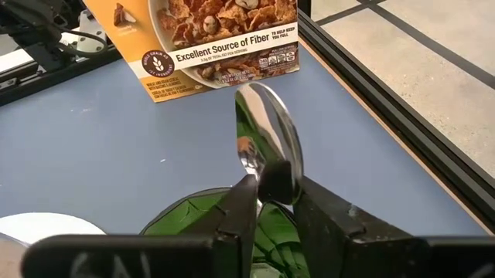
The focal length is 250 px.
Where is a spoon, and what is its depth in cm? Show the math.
Position in the image: (268, 146)
Edges: (254, 82), (280, 202)
Size in the image = √((280 - 254)² + (202 - 82)²) = 123 px
True size ≈ 5.3 cm
Distance = focal length · true size / size in the image = 250 · 5.3 / 123 = 10.8 cm
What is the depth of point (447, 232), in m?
0.184
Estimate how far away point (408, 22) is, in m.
1.644
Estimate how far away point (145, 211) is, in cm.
24.4
